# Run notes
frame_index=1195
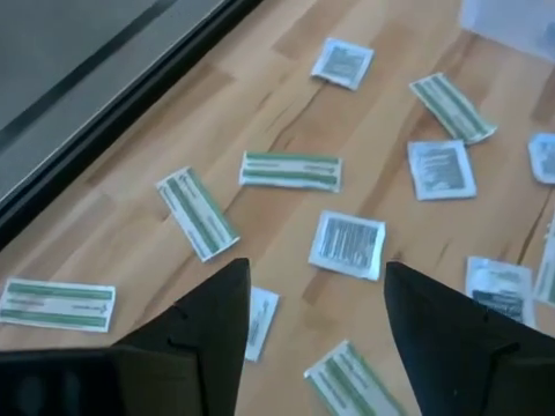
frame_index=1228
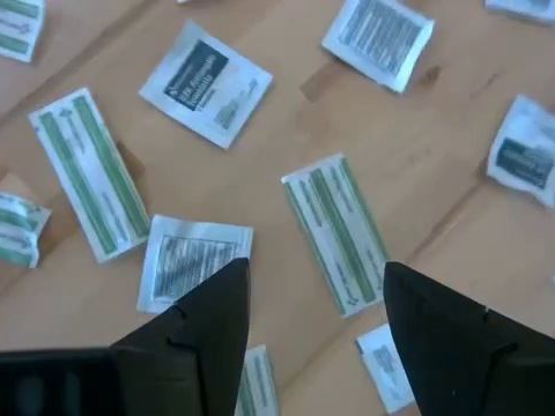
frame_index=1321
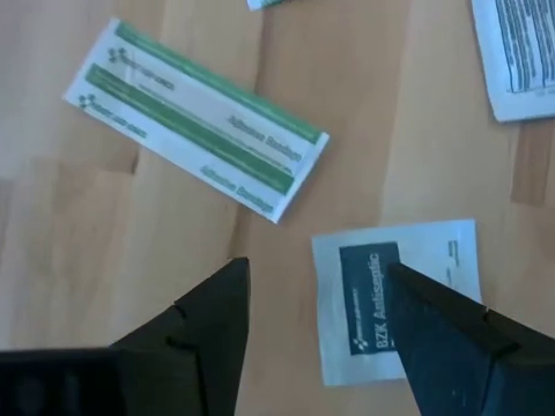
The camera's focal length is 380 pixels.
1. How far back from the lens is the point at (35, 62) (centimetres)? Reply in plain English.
I'd estimate 13.8cm.
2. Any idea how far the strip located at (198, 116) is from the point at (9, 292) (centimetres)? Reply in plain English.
Close to 9.2cm.
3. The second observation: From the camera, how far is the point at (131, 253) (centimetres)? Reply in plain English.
About 20.7cm from the camera.
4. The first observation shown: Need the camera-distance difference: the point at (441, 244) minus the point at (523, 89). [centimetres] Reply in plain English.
Around -6.6cm, I think.
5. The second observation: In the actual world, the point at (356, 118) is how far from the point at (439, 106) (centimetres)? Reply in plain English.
I get 5.3cm.
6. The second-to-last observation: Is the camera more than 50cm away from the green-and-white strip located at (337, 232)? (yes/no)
no
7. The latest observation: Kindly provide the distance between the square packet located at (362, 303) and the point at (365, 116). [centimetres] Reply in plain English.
That's roughly 6.4cm.
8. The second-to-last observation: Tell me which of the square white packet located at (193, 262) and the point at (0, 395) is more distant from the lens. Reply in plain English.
That would be the square white packet located at (193, 262).
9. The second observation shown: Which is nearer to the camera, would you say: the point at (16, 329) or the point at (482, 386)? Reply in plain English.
Should be the point at (482, 386).
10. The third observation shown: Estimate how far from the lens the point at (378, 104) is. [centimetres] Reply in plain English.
About 12.9cm.
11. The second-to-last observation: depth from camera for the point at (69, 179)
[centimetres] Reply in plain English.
The point at (69, 179) sits about 20.4cm away.
